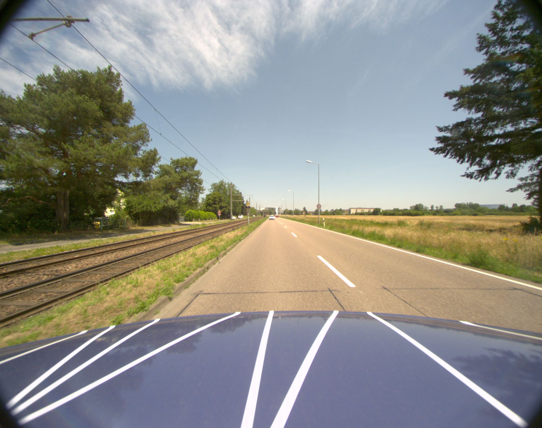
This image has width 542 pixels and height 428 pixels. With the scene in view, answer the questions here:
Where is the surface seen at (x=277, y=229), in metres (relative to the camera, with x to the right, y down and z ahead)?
(0.60, 1.44, 20.70)

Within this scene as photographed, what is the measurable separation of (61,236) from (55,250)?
957cm

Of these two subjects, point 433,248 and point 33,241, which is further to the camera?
point 33,241

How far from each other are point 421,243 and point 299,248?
19.1 ft

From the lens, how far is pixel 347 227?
1799cm

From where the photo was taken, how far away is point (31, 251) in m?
10.6

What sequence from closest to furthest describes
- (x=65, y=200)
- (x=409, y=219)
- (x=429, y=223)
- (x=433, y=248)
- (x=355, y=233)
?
(x=433, y=248) < (x=355, y=233) < (x=65, y=200) < (x=429, y=223) < (x=409, y=219)

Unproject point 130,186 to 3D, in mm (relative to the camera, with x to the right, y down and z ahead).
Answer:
(-15809, -3327, 21221)

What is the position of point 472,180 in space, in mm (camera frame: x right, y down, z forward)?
(19185, -3386, 18209)

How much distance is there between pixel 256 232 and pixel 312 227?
9.23 metres

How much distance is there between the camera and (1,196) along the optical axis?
51.3 ft

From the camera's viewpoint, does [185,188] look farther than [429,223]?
Yes

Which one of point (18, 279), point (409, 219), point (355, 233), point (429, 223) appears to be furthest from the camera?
point (409, 219)

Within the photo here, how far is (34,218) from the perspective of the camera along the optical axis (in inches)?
668

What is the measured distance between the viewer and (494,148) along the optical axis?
13625 millimetres

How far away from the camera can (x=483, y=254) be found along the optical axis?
6418mm

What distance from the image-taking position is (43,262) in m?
7.99

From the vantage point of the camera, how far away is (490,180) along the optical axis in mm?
17236

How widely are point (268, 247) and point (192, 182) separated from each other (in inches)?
1159

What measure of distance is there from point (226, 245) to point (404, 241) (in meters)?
9.36

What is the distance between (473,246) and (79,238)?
26300 millimetres

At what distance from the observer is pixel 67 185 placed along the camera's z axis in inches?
547

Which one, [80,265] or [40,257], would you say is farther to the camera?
[40,257]
